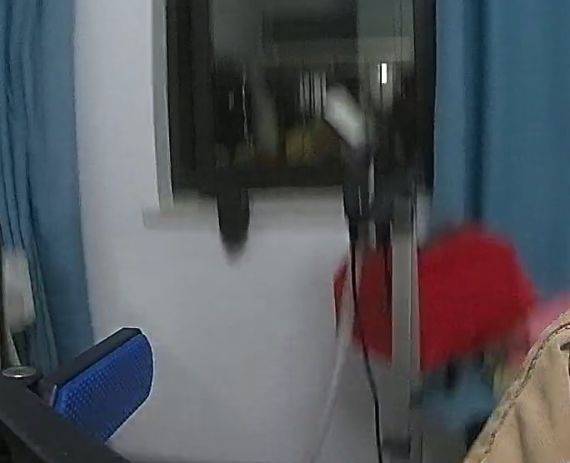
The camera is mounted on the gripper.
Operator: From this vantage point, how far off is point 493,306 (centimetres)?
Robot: about 114.6 cm
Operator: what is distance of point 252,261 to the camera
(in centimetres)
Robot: about 171.3 cm
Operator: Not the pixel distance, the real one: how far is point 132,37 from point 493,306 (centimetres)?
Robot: about 126.8 cm
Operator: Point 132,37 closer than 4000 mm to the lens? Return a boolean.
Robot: true
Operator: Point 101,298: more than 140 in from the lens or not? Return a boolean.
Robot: false
